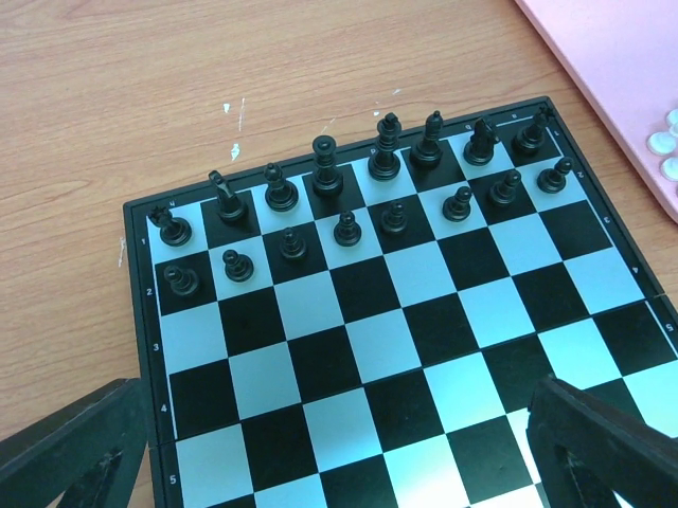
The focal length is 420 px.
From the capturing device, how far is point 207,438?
20.1 cm

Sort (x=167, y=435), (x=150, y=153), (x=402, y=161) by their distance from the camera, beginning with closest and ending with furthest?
(x=167, y=435) < (x=402, y=161) < (x=150, y=153)

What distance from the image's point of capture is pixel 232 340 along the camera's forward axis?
0.218m

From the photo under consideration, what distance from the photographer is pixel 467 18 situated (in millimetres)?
319

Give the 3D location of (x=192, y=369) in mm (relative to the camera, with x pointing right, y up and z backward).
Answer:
(-74, -59, -213)

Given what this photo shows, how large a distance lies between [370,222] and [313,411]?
0.350 feet

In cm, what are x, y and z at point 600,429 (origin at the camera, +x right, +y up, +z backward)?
(4.5, -2.9, -6.9)

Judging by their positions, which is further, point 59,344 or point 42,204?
point 42,204

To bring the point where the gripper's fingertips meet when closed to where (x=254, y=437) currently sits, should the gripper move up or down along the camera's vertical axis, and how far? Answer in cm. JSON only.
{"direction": "down", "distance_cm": 5.4}

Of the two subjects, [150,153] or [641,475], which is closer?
[641,475]

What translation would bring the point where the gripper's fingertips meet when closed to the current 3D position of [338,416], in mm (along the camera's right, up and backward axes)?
(1, -44, -107)

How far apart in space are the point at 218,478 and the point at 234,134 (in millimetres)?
211

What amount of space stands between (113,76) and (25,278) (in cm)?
16.1

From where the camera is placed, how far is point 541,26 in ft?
0.989

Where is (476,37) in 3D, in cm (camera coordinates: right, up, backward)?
(10.7, 16.6, -31.2)

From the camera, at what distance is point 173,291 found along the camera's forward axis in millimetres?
229

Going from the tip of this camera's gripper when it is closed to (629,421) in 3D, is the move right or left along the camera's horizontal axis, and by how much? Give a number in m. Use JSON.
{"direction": "right", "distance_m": 0.049}

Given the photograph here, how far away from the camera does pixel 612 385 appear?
0.204 m

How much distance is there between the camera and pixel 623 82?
0.948 ft

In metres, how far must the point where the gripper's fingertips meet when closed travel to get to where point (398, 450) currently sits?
0.120

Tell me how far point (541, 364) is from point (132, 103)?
315 millimetres

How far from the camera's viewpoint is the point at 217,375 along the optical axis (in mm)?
212

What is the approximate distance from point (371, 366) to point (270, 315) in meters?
0.059

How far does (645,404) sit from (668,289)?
0.253 ft

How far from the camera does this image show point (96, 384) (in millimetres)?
227

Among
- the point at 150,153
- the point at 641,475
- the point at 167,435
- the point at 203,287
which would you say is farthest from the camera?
the point at 150,153

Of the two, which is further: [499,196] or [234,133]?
[234,133]
